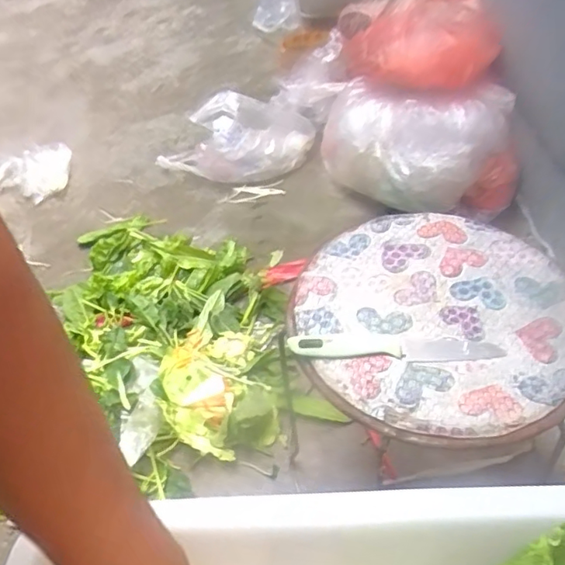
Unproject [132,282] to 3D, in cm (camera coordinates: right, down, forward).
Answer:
(-29.1, -0.1, 108.7)

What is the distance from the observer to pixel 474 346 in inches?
22.75

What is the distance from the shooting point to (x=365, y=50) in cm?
132.7

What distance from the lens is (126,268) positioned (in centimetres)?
115.4

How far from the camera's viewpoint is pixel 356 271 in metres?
0.665

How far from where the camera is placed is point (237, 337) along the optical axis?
1.009 metres

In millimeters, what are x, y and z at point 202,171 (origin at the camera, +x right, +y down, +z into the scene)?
(-206, -284, 1442)

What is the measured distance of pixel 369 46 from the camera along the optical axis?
1307 millimetres

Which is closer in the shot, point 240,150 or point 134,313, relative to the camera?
point 134,313

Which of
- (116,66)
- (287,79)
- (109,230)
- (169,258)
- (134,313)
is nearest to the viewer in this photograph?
(134,313)

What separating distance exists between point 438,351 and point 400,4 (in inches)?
46.15

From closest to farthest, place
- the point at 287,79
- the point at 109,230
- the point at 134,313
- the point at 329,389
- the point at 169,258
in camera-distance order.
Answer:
1. the point at 329,389
2. the point at 134,313
3. the point at 169,258
4. the point at 109,230
5. the point at 287,79

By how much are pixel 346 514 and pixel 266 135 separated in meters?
1.179

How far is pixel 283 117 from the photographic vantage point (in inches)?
58.84

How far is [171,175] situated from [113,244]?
1.135 feet

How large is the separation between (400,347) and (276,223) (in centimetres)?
77.9

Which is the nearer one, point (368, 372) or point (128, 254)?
point (368, 372)

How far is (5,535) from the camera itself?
2.689 feet

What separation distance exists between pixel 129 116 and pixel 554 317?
144.7 cm

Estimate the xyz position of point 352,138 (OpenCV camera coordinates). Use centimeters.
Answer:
(15.5, -31.7, 123.7)

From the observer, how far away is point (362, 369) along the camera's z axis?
563 mm

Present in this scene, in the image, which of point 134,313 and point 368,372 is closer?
point 368,372

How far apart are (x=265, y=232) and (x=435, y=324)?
0.742 meters
